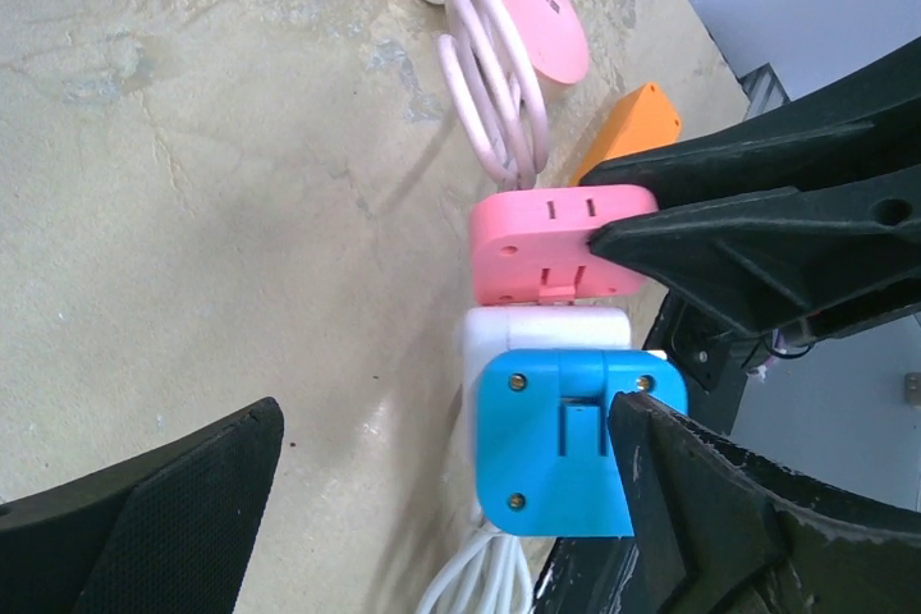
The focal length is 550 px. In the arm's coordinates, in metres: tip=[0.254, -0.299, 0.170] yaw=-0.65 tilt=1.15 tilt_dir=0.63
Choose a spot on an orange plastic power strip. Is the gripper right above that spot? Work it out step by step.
Orange plastic power strip: pixel (640, 128)
Where the gripper would land: (295, 416)
Gap right in the image: about 0.235 m
Gap up in the image: about 0.224 m
Image right, in the arm's axes = (cos(yaw), sin(yaw)) = (cos(-0.65), sin(-0.65)) = (0.796, -0.605)
Image up, in the arm's axes = (-sin(yaw), cos(yaw)) = (0.605, 0.796)
Move = gap right * image right + gap up * image up = 0.235 * (0.796, -0.605) + 0.224 * (0.605, 0.796) = (0.323, 0.036) m
Target = tip + move = (0.254, -0.299) + (0.323, 0.036) = (0.577, -0.263) m
Distance to move = sqrt(0.323^2 + 0.036^2) = 0.325 m
Lined up (within 0.02 m)? 0.325 >= 0.02, so no
